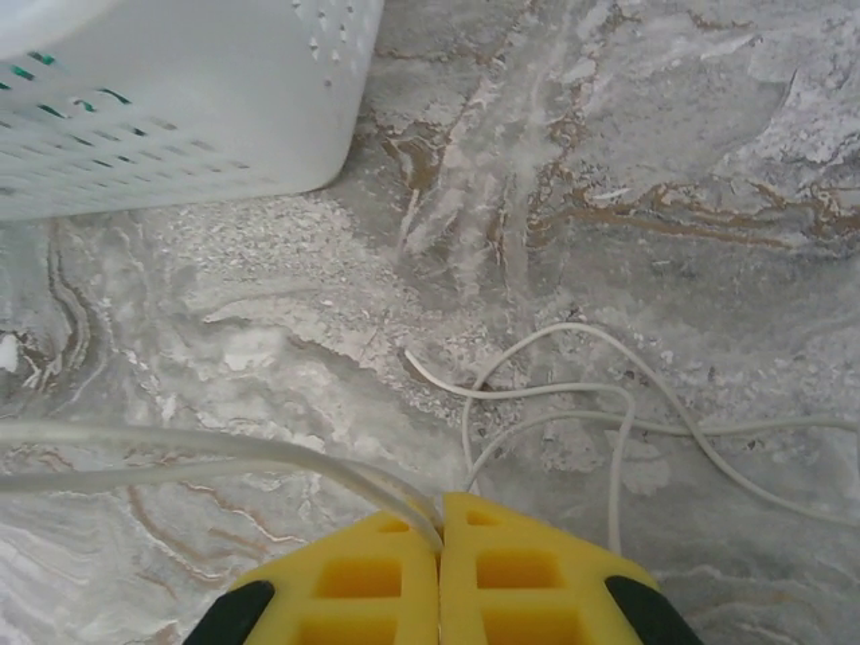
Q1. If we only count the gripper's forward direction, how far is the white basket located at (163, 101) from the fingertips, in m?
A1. roughly 0.064m

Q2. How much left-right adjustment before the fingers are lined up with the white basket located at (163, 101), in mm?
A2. left by 64mm

